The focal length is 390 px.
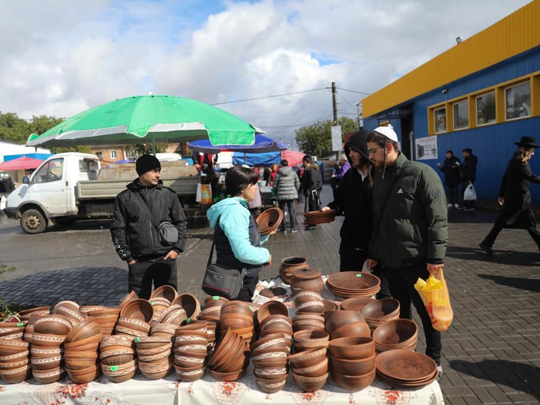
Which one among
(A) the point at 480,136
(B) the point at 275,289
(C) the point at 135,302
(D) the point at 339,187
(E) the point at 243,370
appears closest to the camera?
(E) the point at 243,370

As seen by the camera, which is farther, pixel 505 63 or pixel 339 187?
pixel 505 63

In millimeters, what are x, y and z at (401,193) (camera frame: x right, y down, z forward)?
(958, -69, 2804)

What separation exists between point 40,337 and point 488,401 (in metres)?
3.09

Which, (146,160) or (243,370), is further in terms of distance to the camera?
(146,160)

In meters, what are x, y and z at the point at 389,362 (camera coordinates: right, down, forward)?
(0.68, 0.91, 2.19)

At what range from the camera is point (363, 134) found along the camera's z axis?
3469 mm

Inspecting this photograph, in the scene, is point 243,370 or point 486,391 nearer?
point 243,370

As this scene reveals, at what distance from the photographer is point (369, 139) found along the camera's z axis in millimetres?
2962

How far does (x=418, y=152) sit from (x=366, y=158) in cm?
1510

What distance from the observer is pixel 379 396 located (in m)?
2.00

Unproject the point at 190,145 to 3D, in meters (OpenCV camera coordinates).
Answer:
(-2.65, -1.91, 12.83)

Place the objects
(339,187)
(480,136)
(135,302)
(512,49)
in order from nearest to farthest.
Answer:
(135,302) < (339,187) < (512,49) < (480,136)

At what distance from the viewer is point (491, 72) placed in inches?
474

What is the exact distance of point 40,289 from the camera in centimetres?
643

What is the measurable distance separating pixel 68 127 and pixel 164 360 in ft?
8.48

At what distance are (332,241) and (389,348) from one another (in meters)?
6.70

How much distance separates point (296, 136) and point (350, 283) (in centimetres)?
6193

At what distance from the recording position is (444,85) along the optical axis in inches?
574

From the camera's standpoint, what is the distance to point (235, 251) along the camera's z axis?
3003 mm

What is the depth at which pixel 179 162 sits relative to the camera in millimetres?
12996

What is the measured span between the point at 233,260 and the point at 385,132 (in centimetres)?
157

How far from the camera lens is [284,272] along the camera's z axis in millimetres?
3466
